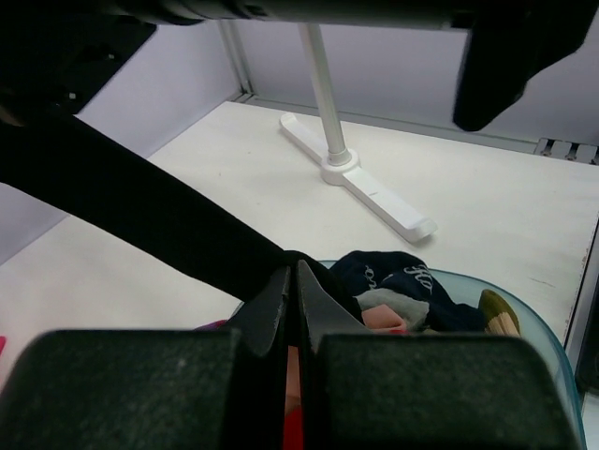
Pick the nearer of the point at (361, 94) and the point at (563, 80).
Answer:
The point at (563, 80)
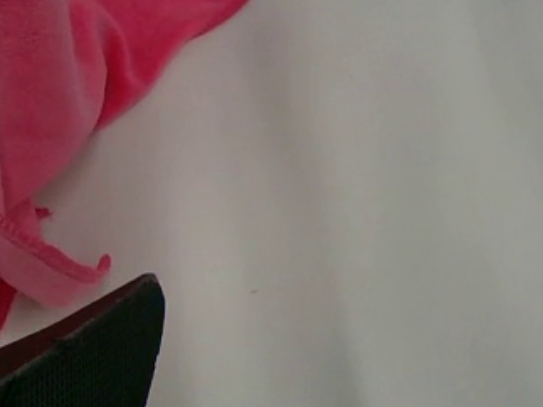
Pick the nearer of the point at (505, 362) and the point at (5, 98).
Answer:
The point at (5, 98)
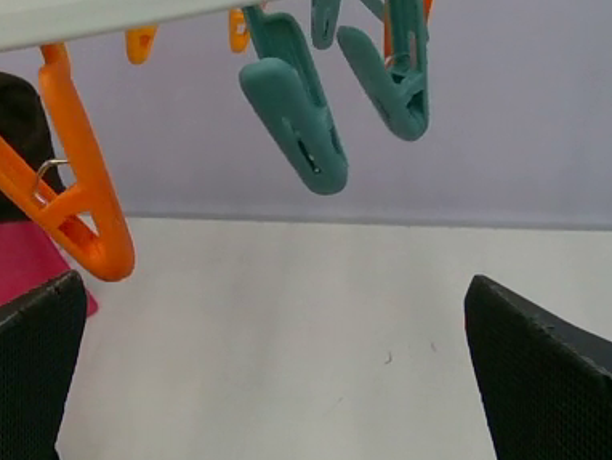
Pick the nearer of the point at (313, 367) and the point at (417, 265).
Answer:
The point at (313, 367)
